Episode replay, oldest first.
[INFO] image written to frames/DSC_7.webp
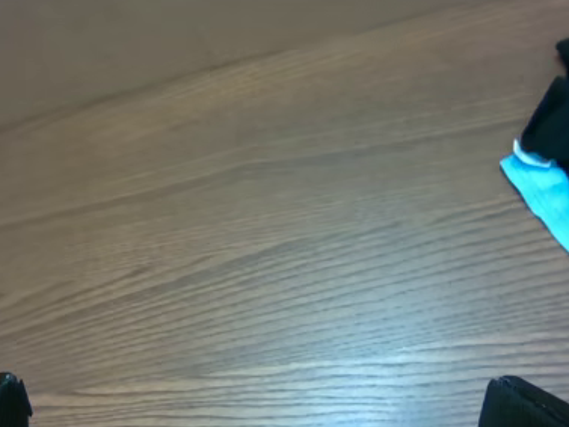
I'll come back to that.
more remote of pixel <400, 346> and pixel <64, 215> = pixel <64, 215>
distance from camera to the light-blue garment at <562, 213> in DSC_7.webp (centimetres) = 44.6
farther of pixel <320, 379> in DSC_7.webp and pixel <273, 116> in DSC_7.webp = pixel <273, 116> in DSC_7.webp
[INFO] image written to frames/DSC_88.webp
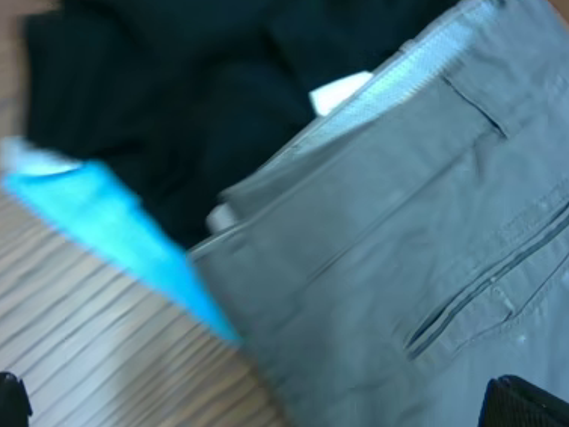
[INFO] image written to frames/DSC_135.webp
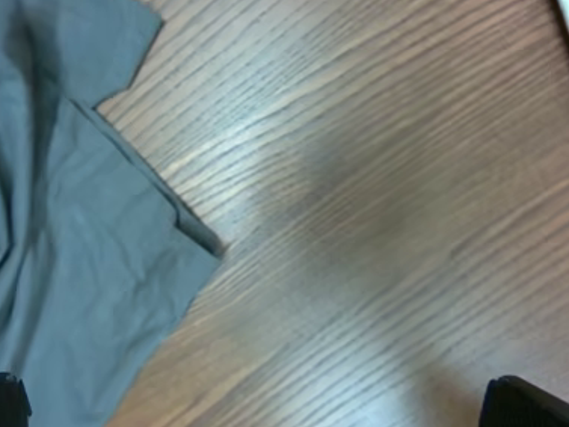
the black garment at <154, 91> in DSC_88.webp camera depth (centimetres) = 24.7
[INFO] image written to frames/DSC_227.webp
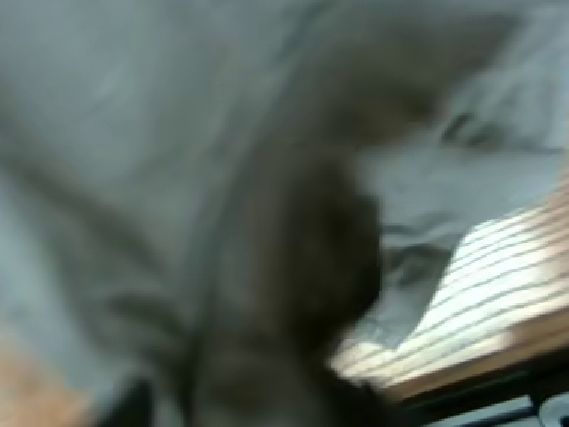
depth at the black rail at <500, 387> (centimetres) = 21.8
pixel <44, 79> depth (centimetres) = 19.6
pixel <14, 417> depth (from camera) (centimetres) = 28.5
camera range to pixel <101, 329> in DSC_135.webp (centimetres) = 38.3
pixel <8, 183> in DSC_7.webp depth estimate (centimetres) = 61.6
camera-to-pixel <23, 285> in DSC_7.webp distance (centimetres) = 54.2
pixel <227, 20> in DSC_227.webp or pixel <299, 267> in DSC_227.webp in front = pixel <227, 20> in DSC_227.webp
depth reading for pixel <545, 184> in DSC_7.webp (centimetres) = 45.6
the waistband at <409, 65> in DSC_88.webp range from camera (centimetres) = 26.6
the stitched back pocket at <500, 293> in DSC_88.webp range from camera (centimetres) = 25.7
